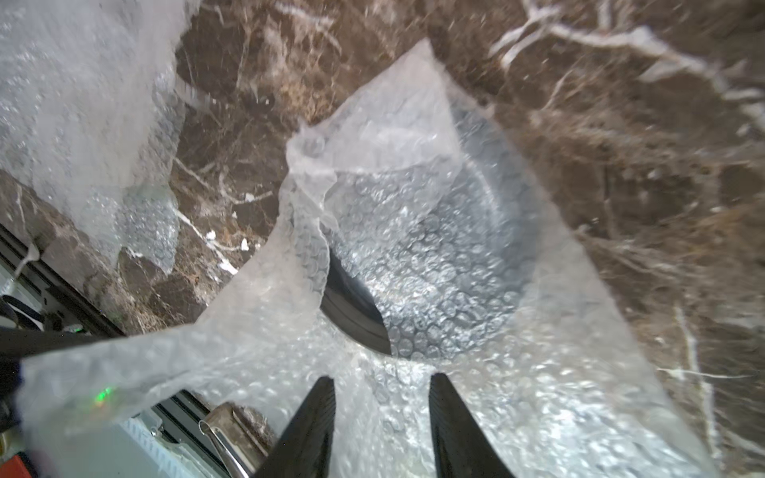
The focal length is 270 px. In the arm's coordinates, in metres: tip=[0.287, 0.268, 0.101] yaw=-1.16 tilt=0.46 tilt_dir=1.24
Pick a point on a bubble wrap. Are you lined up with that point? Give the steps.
Bubble wrap: pixel (530, 397)
Where the gripper would land: (426, 303)
Offset right in the image ≈ 0.063 m
Offset up in the image ≈ -0.049 m
Image right, in the arm's axes = (cos(yaw), sin(yaw)) = (cos(-1.16), sin(-1.16)) = (0.399, -0.917)
Image up, in the arm's axes = (-sin(yaw), cos(yaw)) = (0.917, 0.399)
Move = offset right × image right + offset up × image up = 0.063 × (0.399, -0.917) + (-0.049) × (0.917, 0.399) = (-0.020, -0.077) m
New position = tip + move = (0.287, 0.268) + (-0.020, -0.077) = (0.267, 0.191) m
Distance to move = √((-0.020)² + (-0.077)²) = 0.080 m
Lined up (within 0.02 m)? 0.080 ≥ 0.02, so no
